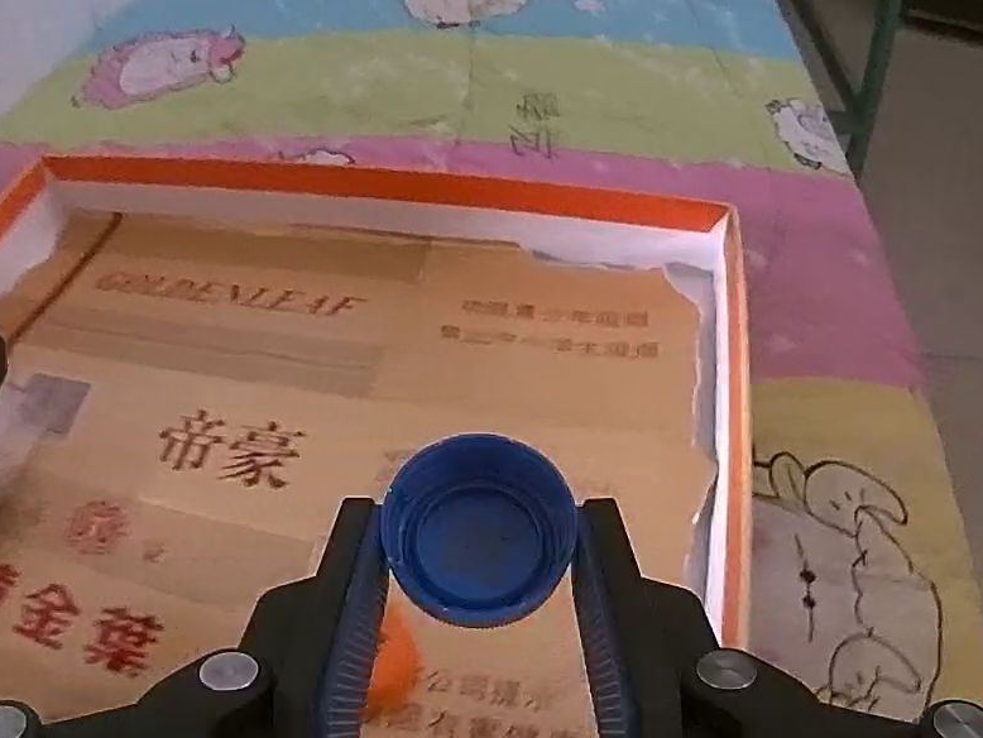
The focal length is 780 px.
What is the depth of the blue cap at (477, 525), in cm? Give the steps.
Physical span ≈ 3.0 cm
Edge pixels: (440, 442), (519, 616)
Span in pixels = √((519 - 440)² + (616 - 442)²) = 191 px
Distance = focal length · physical span / span in pixels = 780 · 3.0 / 191 = 12.3 cm
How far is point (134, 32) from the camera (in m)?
0.495
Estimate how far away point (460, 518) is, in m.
0.120
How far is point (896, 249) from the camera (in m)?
1.098
